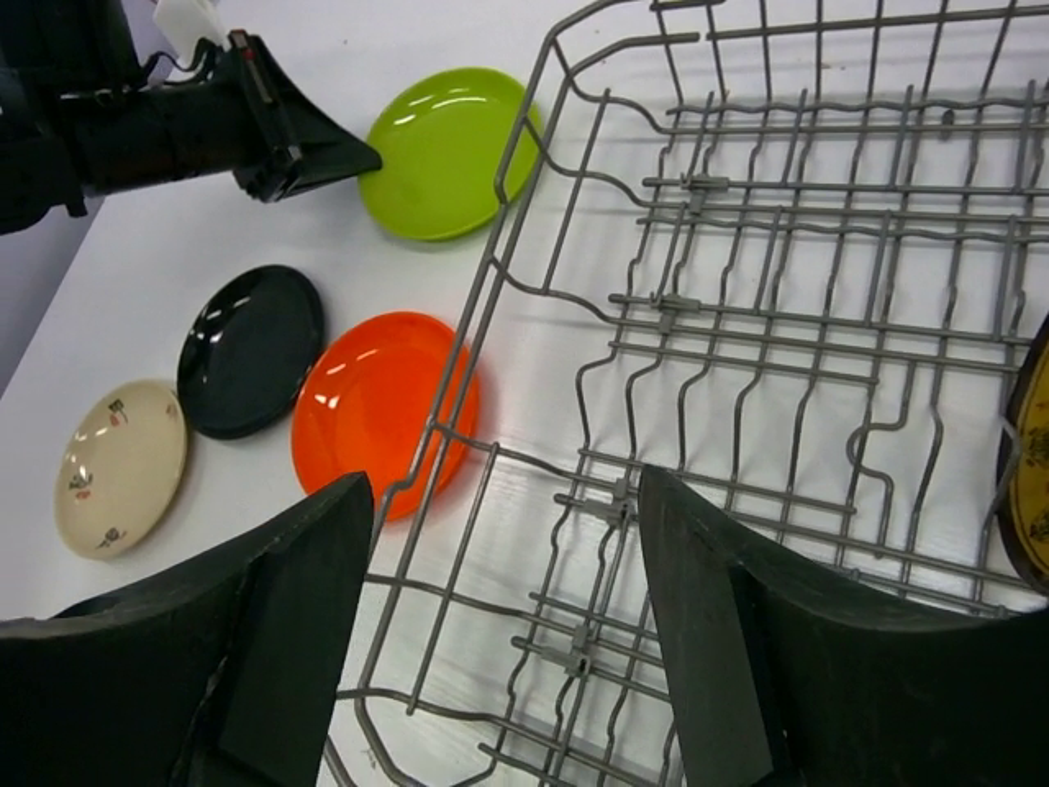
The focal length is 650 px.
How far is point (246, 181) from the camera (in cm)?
46.7
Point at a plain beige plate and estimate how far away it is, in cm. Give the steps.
Pixel: (118, 479)
Edges: (91, 559), (150, 383)
Apparent size = √((150 − 91)² + (559 − 383)²) = 186 px
Real size ≈ 15.0 cm
Distance = focal length × real size / apparent size = 650 × 15.0 / 186 = 52.4 cm
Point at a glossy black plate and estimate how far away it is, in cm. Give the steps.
Pixel: (253, 345)
Edges: (205, 435), (293, 270)
Apparent size = √((293 − 205)² + (435 − 270)²) = 187 px
Real size ≈ 14.7 cm
Distance = focal length × real size / apparent size = 650 × 14.7 / 187 = 51.1 cm
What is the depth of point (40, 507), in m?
0.580
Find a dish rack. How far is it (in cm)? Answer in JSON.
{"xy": [762, 279], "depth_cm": 37.2}
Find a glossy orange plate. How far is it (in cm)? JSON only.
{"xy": [366, 400], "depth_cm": 46.4}
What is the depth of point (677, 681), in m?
0.111
